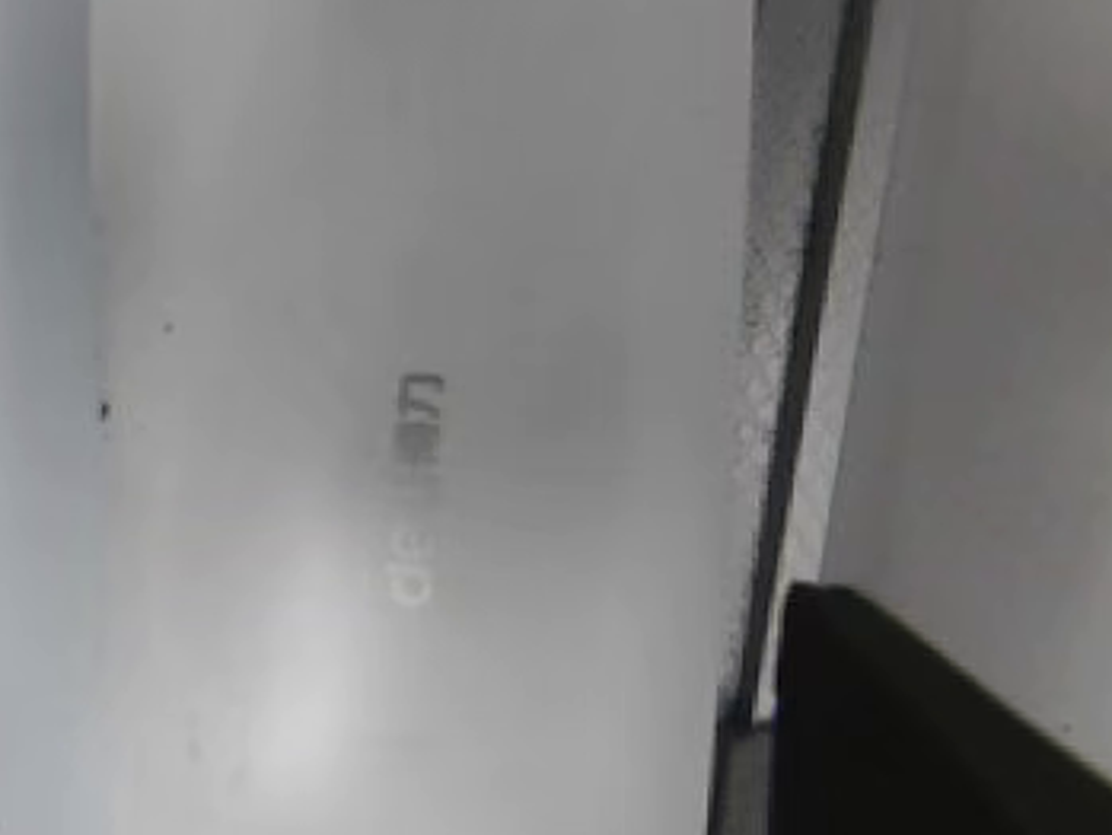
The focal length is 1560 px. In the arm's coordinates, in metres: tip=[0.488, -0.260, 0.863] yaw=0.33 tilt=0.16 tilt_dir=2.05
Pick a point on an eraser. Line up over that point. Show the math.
Eraser: at (425, 399)
Where the gripper would land: (356, 576)
Gap right in the image ≈ 0.006 m
Gap up in the image ≈ 0.016 m
Image right, in the arm's axes = (cos(yaw), sin(yaw)) = (cos(0.33), sin(0.33)) = (0.946, 0.324)
Image up, in the arm's axes = (-sin(yaw), cos(yaw)) = (-0.324, 0.946)
Move = gap right × image right + gap up × image up = 0.006 × (0.946, 0.324) + 0.016 × (-0.324, 0.946) = (0.000, 0.017) m
Target = tip + move = (0.488, -0.260) + (0.000, 0.017) = (0.488, -0.243) m
Distance to move = √(0.000² + 0.017²) = 0.017 m
Lined up already (within 0.02 m)? 0.017 < 0.02, so yes
